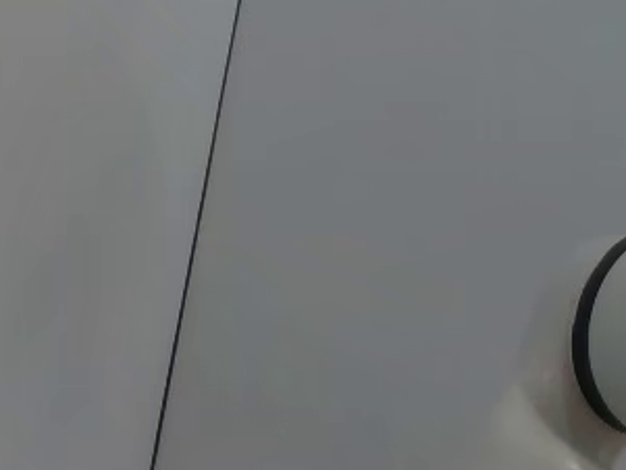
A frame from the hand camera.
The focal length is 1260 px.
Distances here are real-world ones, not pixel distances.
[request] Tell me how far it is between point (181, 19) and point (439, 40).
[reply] about 18.8 cm
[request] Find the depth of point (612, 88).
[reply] about 90.8 cm
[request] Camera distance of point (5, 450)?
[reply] about 74.5 cm
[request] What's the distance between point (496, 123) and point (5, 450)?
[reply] about 41.8 cm
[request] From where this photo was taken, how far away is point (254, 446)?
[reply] about 94.8 cm
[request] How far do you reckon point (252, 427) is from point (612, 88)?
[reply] about 35.0 cm
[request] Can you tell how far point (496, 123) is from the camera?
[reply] about 92.8 cm
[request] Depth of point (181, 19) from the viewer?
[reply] about 90.3 cm
